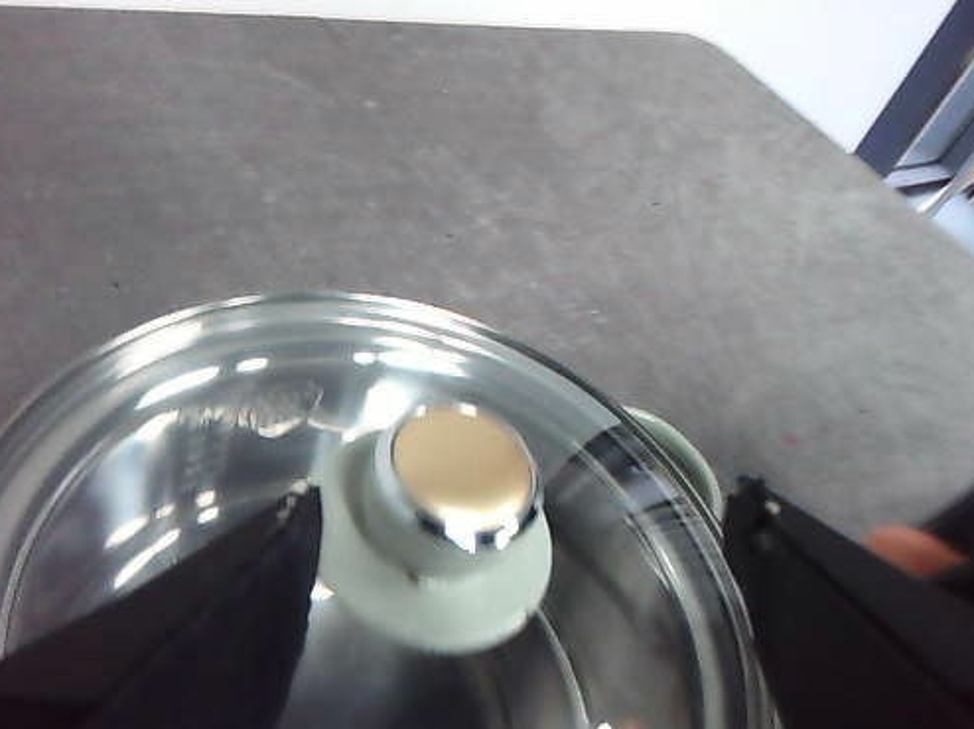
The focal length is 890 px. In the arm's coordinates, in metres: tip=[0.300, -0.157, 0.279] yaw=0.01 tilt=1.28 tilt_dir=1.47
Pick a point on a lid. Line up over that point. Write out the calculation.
Lid: pixel (137, 446)
Where the gripper would land: below the picture
Offset right in the picture: about -0.085 m
Offset up in the picture: about 0.122 m
Picture right, in the arm's axes = (cos(yaw), sin(yaw)) = (cos(0.01), sin(0.01)) = (1.000, 0.010)
Picture up, in the arm's axes = (-sin(yaw), cos(yaw)) = (-0.010, 1.000)
Move = offset right * picture right + offset up * picture up = -0.085 * (1.000, 0.010) + 0.122 * (-0.010, 1.000) = (-0.086, 0.121) m
Target = tip + move = (0.300, -0.157) + (-0.086, 0.121) = (0.214, -0.036) m
Length of the move = sqrt((-0.086)^2 + 0.121^2) = 0.148 m
Lined up already (within 0.02 m)? 0.148 >= 0.02, so no
